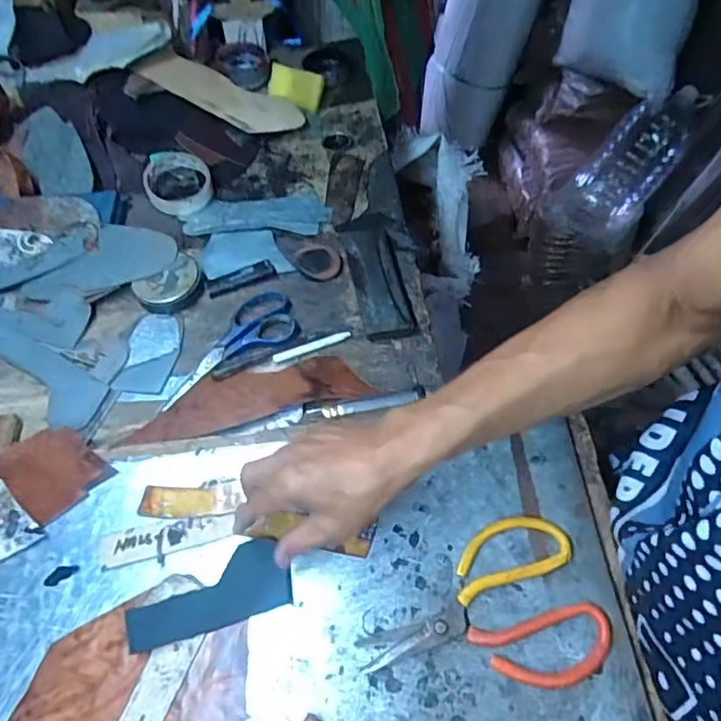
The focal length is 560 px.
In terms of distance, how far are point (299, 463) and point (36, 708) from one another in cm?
27.0

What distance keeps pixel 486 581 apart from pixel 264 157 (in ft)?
2.066

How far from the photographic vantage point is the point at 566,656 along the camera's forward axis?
411mm

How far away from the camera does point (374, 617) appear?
0.435 m

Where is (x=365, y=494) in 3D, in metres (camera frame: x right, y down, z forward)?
(0.003, 0.095, 0.392)

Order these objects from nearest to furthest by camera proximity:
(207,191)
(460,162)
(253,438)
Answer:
(253,438), (207,191), (460,162)

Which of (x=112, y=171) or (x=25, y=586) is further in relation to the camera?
(x=112, y=171)

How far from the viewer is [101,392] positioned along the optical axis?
1.905 ft

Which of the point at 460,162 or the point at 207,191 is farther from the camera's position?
the point at 460,162

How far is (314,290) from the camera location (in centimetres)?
64.7

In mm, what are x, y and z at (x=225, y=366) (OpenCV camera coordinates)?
(-142, 6, 584)

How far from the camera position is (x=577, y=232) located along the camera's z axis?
5.305 ft

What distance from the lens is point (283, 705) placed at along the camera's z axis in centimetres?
40.7

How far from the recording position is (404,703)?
40.5cm

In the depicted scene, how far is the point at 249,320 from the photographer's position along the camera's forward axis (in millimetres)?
613

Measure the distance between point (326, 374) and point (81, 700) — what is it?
33.5 cm

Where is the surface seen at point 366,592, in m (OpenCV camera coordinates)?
(0.005, 0.186, 0.445)

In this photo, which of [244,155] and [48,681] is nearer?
[48,681]

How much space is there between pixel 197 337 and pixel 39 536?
24.1 cm

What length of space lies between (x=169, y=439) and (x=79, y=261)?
271mm

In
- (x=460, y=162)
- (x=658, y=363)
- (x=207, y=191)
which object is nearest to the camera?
(x=658, y=363)

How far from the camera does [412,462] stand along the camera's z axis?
1.282 ft

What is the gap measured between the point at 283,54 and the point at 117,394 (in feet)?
2.246
